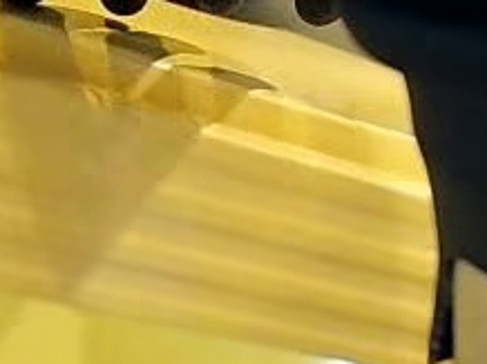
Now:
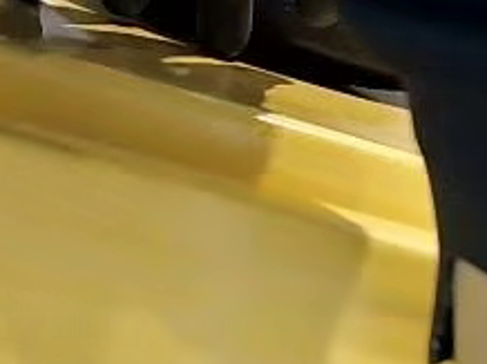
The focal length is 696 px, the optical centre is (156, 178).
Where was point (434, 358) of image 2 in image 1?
on the gripper
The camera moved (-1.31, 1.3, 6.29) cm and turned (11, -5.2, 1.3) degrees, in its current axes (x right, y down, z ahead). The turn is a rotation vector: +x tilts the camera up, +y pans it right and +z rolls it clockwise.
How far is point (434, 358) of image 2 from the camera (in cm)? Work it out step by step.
In image 1: it moves with the camera, so can't triangulate
Depth by eye: about 8.6 cm
